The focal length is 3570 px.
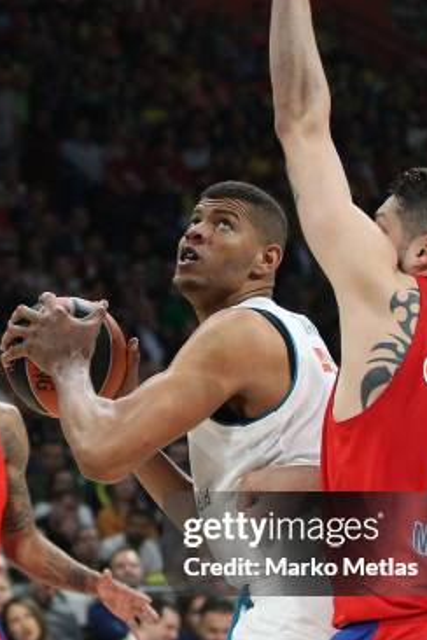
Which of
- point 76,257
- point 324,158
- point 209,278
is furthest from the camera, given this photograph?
point 76,257

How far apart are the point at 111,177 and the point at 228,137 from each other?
340cm

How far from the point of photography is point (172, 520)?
31.6 ft

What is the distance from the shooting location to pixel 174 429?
7.62 meters

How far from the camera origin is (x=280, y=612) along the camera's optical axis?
836cm

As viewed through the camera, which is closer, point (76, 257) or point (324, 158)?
point (324, 158)

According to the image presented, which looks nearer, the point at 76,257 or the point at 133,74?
the point at 76,257

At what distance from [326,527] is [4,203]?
22372mm

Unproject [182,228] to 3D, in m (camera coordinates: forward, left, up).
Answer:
(31.78, 0.27, 0.82)

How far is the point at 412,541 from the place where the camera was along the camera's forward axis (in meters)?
7.34

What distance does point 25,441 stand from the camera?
13.2 metres

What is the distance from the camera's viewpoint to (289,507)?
8.28m

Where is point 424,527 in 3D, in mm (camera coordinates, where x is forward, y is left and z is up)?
(7357, -435, -428)

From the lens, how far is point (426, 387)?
7.35m

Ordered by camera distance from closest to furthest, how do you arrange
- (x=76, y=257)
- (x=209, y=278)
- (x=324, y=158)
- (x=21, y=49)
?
(x=324, y=158) < (x=209, y=278) < (x=76, y=257) < (x=21, y=49)

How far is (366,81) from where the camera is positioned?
40776 mm

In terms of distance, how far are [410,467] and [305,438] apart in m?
1.31

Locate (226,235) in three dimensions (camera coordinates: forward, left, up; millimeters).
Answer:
(9235, -34, 219)

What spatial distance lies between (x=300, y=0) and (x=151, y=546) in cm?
1421

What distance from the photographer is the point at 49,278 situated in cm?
2774

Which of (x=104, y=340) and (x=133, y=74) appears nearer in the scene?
(x=104, y=340)

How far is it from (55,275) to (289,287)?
131 inches

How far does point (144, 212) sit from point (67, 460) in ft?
28.9
